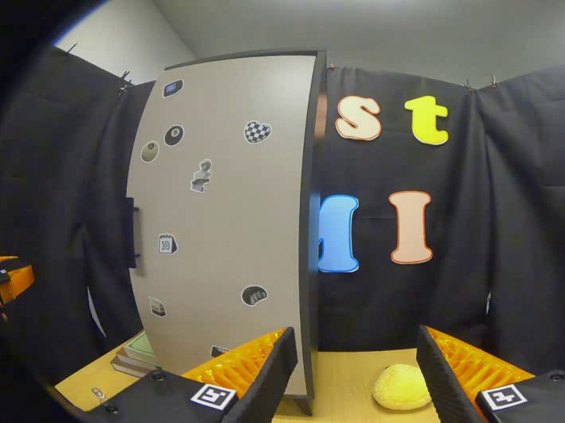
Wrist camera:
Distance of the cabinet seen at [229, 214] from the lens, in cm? 39.4
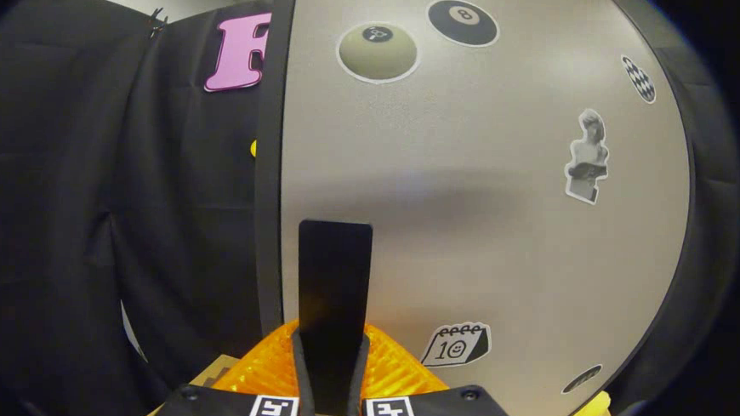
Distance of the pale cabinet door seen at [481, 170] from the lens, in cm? 12.9
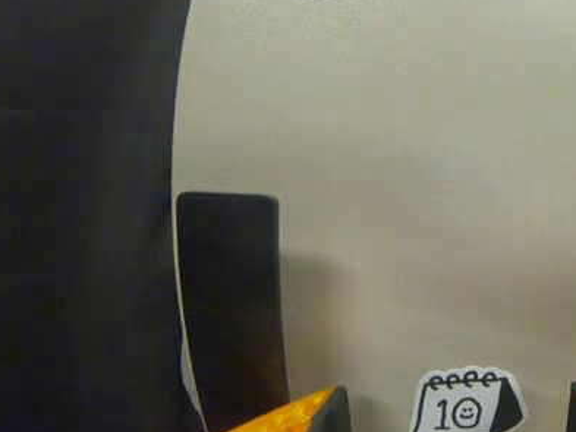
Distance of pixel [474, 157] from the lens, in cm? 21.8
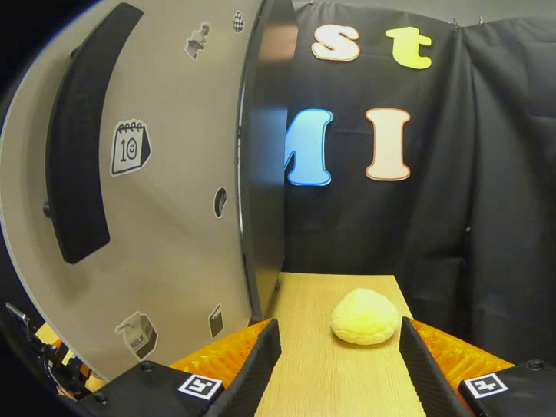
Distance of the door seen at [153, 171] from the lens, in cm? 17.4
